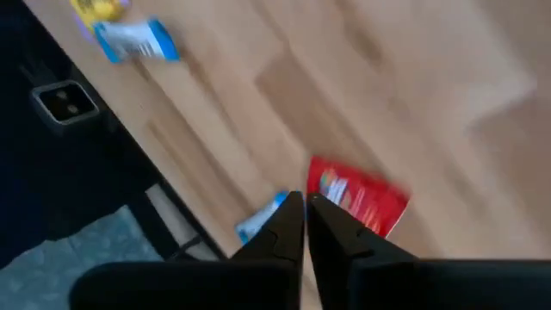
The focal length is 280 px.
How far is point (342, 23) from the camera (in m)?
0.162
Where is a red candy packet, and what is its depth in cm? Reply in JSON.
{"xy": [362, 193], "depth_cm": 19.8}
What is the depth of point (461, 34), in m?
0.138
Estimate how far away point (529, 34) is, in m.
0.126
